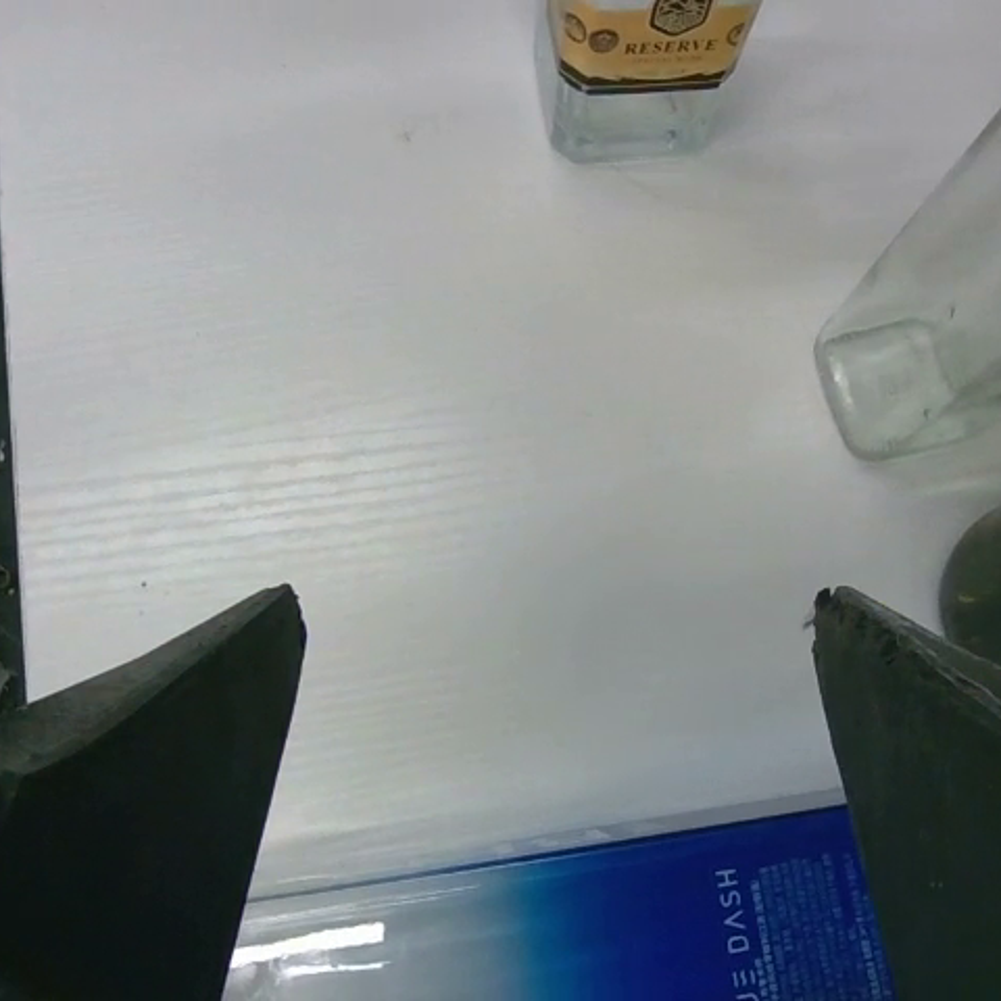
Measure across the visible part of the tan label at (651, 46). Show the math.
True span ≈ 6.0 cm
Opposite edges: (555, 46), (741, 46)
Span in pixels = 741 - 555 = 186 px
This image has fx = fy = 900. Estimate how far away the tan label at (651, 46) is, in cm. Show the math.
Distance = focal length · true span / span in pixels = 900 · 6.0 / 186 = 29.0 cm
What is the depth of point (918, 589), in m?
0.307
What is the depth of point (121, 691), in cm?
9.8
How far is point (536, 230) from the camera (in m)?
0.329
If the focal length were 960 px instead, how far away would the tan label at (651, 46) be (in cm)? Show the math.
Distance = focal length · true span / span in pixels = 960 · 6.0 / 186 = 31.0 cm
